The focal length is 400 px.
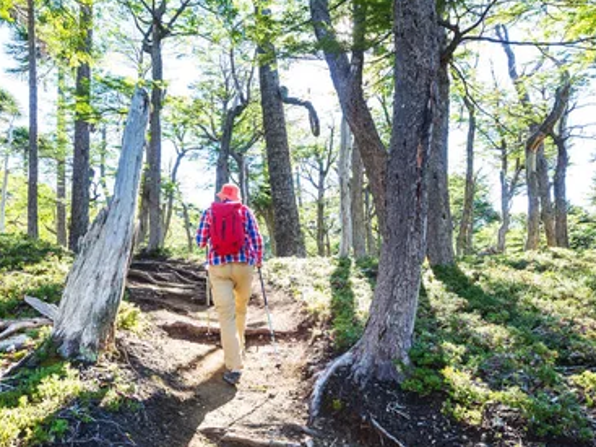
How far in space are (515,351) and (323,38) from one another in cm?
558

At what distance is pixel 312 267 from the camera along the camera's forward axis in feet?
32.6

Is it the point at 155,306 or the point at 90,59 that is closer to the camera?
the point at 155,306

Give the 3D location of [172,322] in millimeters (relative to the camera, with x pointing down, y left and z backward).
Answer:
(1575, 2023, -6275)

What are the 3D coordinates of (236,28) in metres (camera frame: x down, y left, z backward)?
(-6.37, 2.06, -12.70)

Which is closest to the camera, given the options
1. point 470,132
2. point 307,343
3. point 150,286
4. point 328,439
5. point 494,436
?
point 494,436

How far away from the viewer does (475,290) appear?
25.3ft

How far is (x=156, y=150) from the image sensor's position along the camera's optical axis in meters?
13.0

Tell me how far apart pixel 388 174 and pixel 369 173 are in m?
3.28

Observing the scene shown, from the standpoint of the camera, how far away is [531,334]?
214 inches

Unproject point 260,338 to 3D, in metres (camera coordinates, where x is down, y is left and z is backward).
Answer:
(1.88, 0.65, -6.61)

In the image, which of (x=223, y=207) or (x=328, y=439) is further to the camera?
(x=223, y=207)

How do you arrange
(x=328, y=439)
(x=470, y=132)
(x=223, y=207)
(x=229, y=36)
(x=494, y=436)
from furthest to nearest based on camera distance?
(x=470, y=132), (x=229, y=36), (x=223, y=207), (x=328, y=439), (x=494, y=436)

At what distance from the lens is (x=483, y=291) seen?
25.0ft

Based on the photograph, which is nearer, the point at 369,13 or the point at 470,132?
the point at 369,13

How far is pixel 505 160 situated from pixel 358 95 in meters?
17.2

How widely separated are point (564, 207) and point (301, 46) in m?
13.6

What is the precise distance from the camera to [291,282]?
8.76m

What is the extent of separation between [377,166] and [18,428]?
20.7 ft

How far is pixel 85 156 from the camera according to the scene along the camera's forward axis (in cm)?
1219

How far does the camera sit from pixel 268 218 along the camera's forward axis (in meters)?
22.9

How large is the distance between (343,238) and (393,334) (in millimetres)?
9538

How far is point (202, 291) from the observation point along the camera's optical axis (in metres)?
8.59
